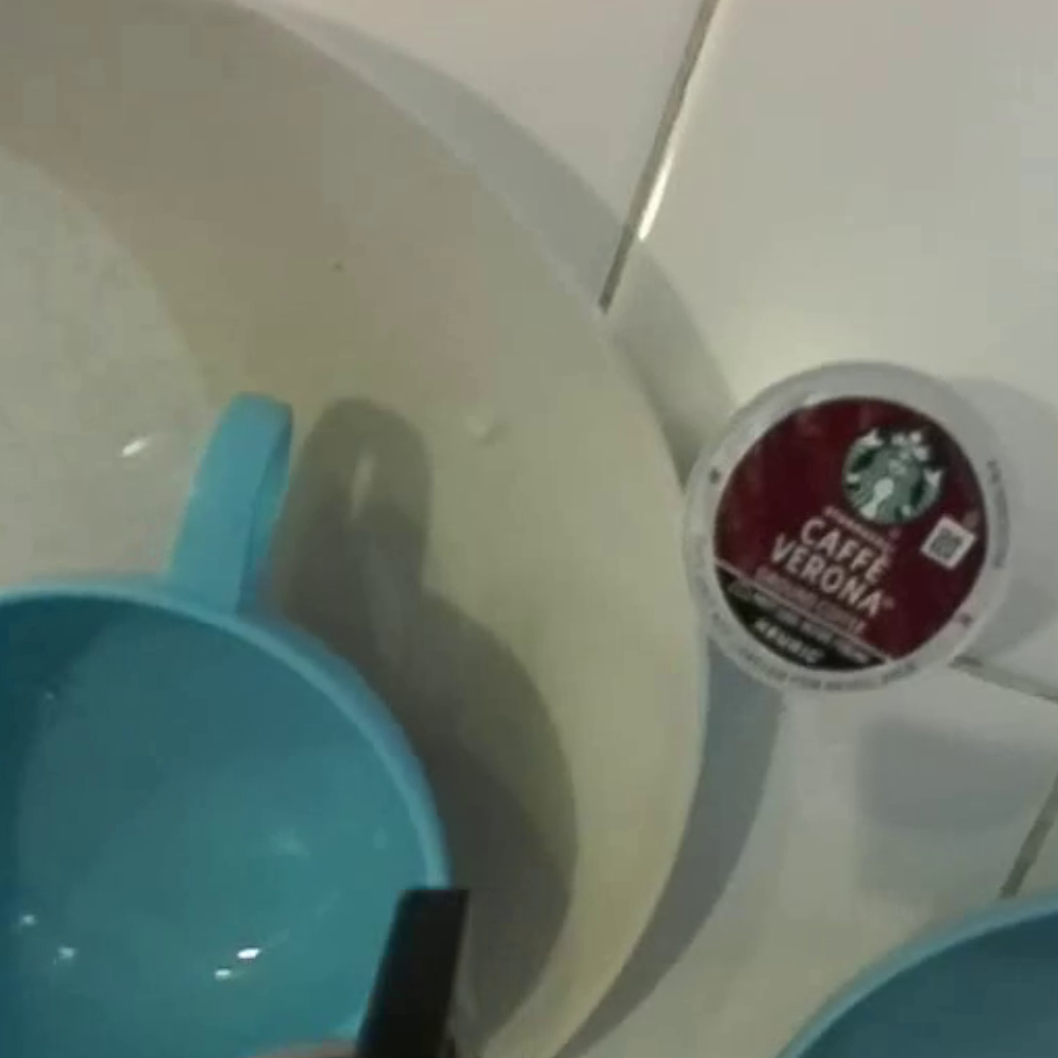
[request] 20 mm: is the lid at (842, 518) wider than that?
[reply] yes
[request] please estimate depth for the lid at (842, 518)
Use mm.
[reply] The depth is 225 mm.
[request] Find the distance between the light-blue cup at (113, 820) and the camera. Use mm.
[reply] The light-blue cup at (113, 820) sits about 279 mm away.
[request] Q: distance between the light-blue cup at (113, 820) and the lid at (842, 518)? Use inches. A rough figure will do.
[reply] 6 in
